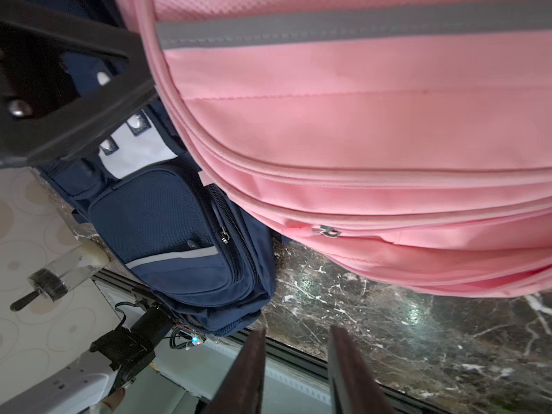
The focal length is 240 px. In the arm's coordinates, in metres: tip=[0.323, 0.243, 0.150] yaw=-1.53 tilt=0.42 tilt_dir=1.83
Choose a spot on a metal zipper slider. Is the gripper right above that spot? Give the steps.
Metal zipper slider: pixel (326, 230)
Where the gripper would land: (339, 243)
Gap right in the image ≈ -0.010 m
Gap up in the image ≈ 0.005 m
Image right, in the arm's axes = (cos(yaw), sin(yaw)) = (cos(-1.53), sin(-1.53)) = (0.041, -0.999)
Image up, in the arm's axes = (-sin(yaw), cos(yaw)) = (0.999, 0.041)
Move = gap right × image right + gap up × image up = -0.010 × (0.041, -0.999) + 0.005 × (0.999, 0.041) = (0.005, 0.010) m
New position = tip + move = (0.323, 0.243) + (0.005, 0.010) = (0.328, 0.253) m
Length of the move = √(0.005² + 0.010²) = 0.011 m
Lined up (within 0.02 m)? 0.011 < 0.02, so yes
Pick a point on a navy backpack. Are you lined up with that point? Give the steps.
Navy backpack: pixel (166, 224)
Where the gripper would land: (339, 243)
Gap right in the image ≈ -0.215 m
Gap up in the image ≈ -0.070 m (measured in the arm's xy plane; from this camera angle, the point appears above the landing spot)
Image right, in the arm's axes = (cos(yaw), sin(yaw)) = (cos(-1.53), sin(-1.53)) = (0.041, -0.999)
Image up, in the arm's axes = (-sin(yaw), cos(yaw)) = (0.999, 0.041)
Move = gap right × image right + gap up × image up = -0.215 × (0.041, -0.999) + (-0.070) × (0.999, 0.041) = (-0.079, 0.212) m
New position = tip + move = (0.323, 0.243) + (-0.079, 0.212) = (0.244, 0.455) m
Length of the move = √((-0.079)² + 0.212²) = 0.226 m
Lined up (within 0.02 m)? 0.226 ≥ 0.02, so no
